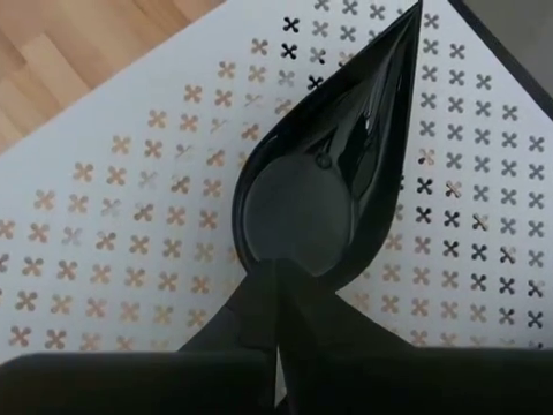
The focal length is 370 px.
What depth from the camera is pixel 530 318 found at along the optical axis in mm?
147

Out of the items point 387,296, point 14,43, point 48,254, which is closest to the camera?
point 48,254

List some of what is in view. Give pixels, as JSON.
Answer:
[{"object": "teardrop plate", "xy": [328, 161]}]

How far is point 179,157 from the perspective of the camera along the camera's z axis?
0.131 meters

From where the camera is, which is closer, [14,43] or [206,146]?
[206,146]

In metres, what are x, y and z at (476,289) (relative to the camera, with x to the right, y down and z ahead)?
(0.073, 0.030, 0.145)

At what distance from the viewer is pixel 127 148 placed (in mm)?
128

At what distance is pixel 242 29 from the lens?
142mm

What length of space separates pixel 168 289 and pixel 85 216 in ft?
0.125

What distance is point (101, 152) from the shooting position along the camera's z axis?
12.6cm

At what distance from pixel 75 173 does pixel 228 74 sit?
6.6 centimetres

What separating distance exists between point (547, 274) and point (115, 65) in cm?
28.6

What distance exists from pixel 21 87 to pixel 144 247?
8.55 inches

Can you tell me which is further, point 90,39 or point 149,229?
point 90,39

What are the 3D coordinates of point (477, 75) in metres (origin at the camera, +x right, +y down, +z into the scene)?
(0.079, -0.052, 0.156)

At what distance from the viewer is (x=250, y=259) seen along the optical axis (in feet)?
0.409

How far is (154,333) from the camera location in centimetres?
12.2

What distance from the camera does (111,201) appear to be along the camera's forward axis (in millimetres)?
125
